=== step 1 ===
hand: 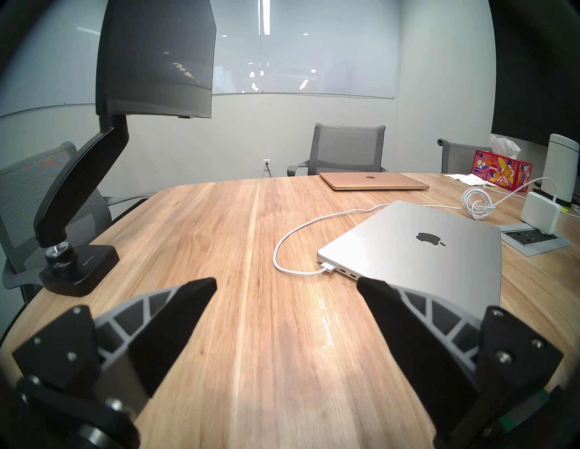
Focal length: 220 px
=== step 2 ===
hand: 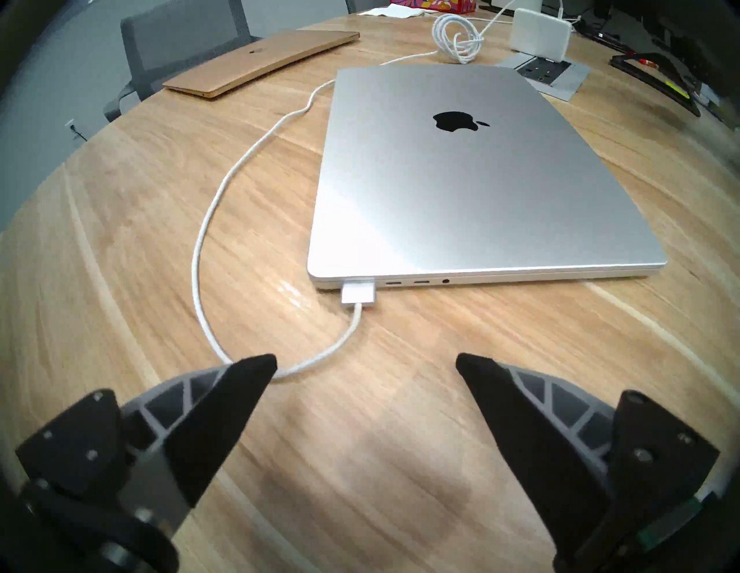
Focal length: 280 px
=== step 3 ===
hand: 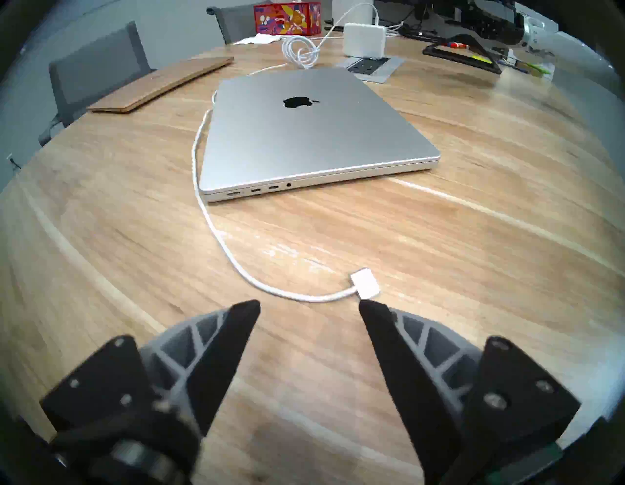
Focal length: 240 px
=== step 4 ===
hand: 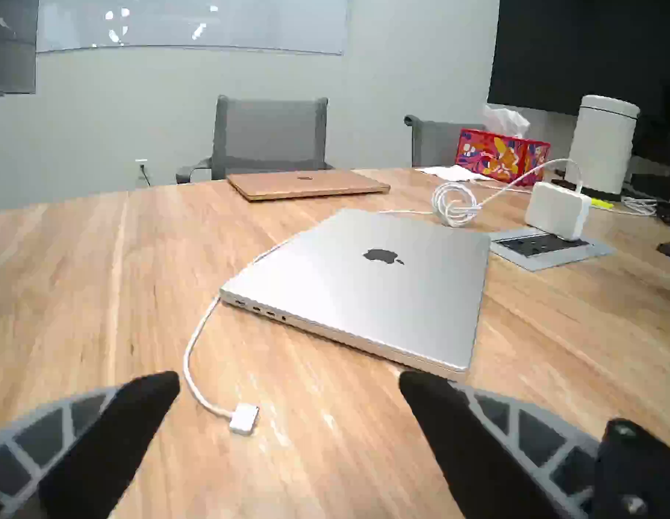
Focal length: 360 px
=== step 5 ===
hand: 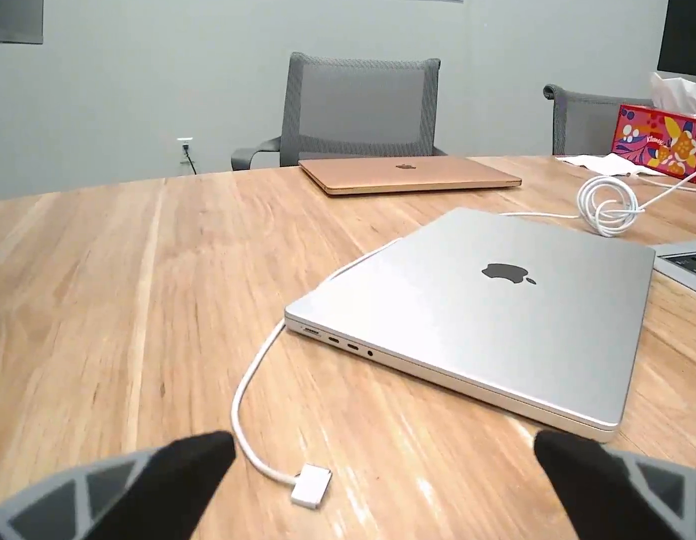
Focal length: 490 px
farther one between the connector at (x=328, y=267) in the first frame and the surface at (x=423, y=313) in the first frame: the connector at (x=328, y=267) in the first frame
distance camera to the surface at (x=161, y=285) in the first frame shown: 26.6 cm
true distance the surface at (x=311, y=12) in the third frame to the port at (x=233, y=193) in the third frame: 92.3 cm
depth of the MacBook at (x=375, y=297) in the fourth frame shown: 32.8 cm
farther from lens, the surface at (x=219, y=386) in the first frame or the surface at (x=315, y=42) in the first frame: the surface at (x=315, y=42) in the first frame
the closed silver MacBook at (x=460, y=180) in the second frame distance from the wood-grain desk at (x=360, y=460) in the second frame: 17.2 cm
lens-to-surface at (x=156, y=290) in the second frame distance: 16.8 cm
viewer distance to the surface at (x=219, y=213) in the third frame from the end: 19.4 cm
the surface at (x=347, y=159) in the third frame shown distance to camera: 20.8 cm
